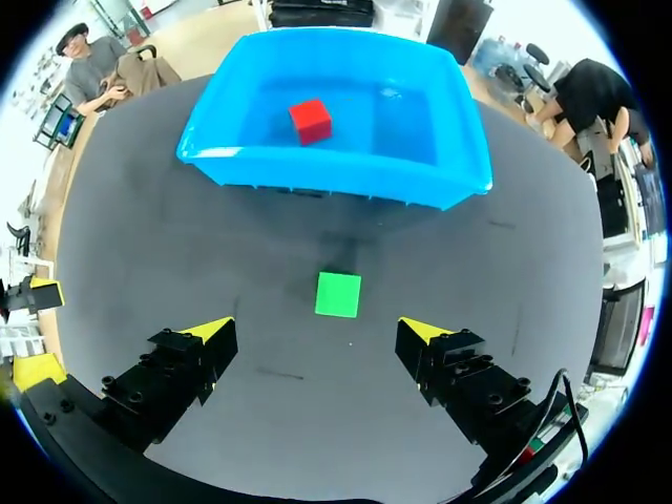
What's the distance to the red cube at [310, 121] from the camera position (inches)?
6.6 inches.
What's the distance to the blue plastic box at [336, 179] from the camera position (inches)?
6.1 inches.
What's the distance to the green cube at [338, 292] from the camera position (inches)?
6.0 inches.
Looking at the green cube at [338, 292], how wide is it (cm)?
3.1 centimeters.
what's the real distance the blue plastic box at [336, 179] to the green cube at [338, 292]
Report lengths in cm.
8.1 centimeters.
